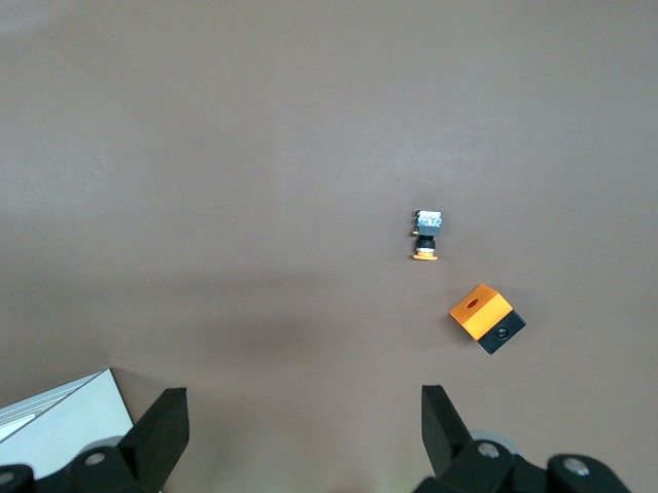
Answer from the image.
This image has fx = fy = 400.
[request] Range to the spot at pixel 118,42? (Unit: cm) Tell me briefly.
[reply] In camera coordinates, the spot at pixel 118,42 has a depth of 62.9cm.
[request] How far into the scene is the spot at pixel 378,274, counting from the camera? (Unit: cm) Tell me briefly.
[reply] The depth of the spot at pixel 378,274 is 65.4cm.
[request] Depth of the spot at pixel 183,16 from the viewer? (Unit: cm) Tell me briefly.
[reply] The depth of the spot at pixel 183,16 is 62.1cm.
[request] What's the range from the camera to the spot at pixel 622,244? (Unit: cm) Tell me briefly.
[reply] The depth of the spot at pixel 622,244 is 63.6cm.
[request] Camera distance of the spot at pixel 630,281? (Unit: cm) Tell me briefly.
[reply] In camera coordinates, the spot at pixel 630,281 has a depth of 64.2cm.
